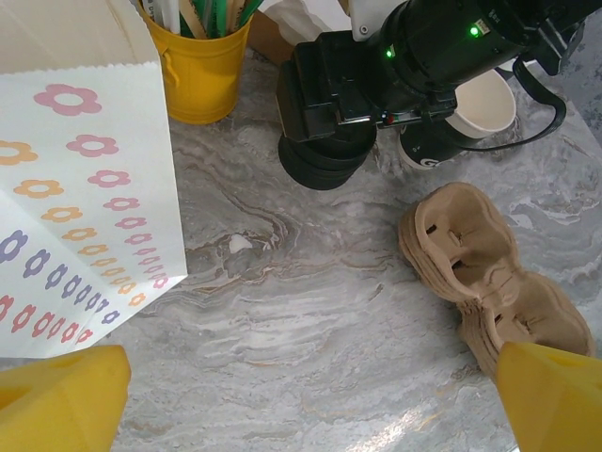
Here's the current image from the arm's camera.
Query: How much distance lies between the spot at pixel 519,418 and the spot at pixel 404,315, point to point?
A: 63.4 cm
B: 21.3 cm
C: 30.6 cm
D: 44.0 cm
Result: C: 30.6 cm
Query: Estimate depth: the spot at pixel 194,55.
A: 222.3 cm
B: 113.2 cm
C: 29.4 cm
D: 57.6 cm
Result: C: 29.4 cm
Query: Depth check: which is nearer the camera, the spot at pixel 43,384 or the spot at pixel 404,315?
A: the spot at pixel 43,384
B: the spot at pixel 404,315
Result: A: the spot at pixel 43,384
